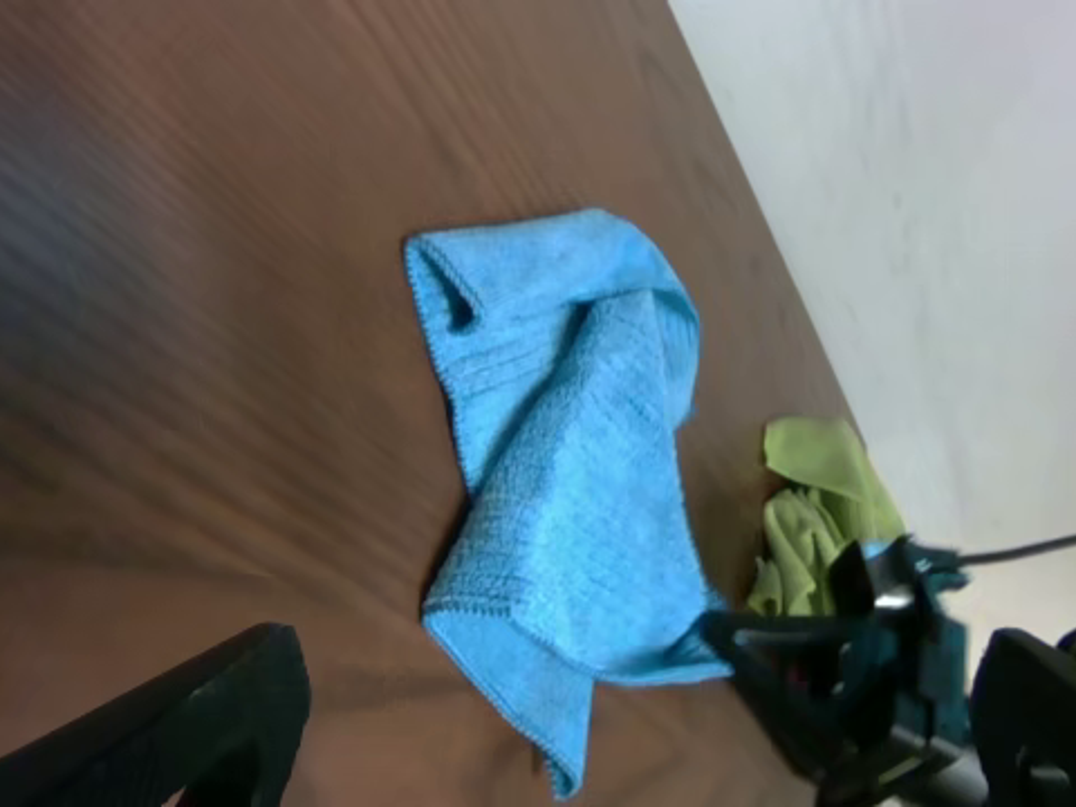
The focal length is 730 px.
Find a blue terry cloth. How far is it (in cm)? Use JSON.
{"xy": [570, 595], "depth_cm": 28.8}
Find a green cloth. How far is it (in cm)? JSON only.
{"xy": [823, 514], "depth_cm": 64.9}
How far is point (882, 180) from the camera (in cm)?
73.5
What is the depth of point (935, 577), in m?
0.374
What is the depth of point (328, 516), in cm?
22.8
